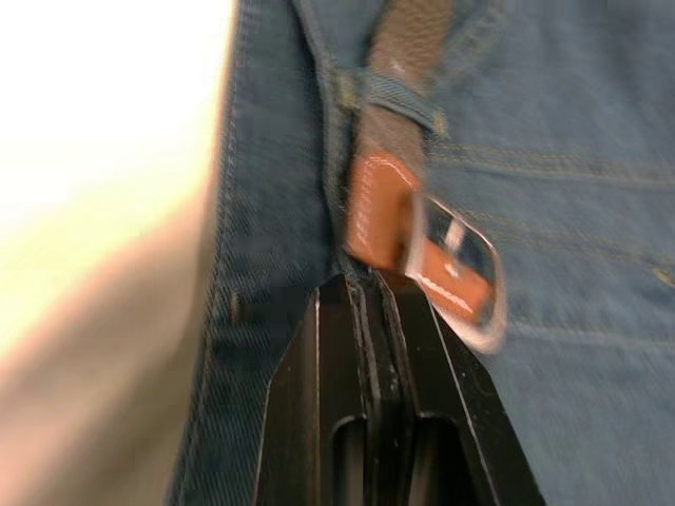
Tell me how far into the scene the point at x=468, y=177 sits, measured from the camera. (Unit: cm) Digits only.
16
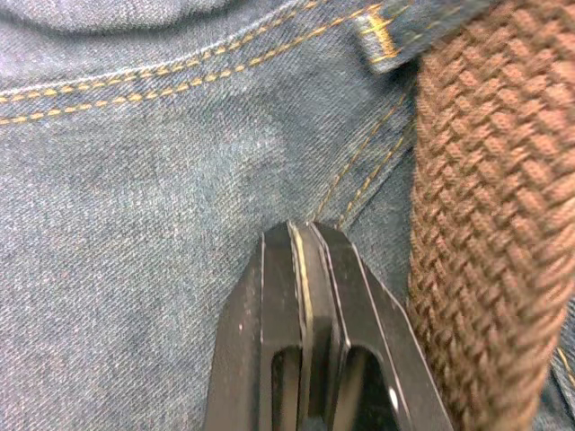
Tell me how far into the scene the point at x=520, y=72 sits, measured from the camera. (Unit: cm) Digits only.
7
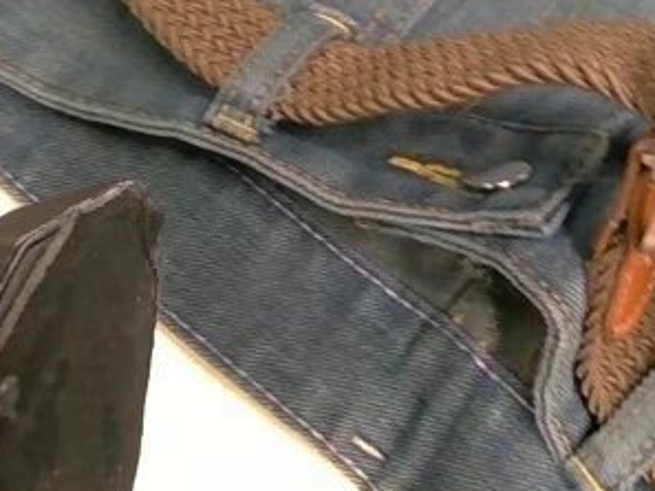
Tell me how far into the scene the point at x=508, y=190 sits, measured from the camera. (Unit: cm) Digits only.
15
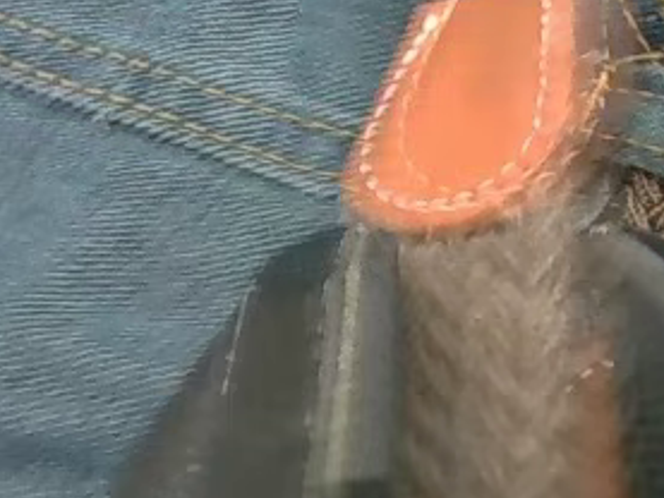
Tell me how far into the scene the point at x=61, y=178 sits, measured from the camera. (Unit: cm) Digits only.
15
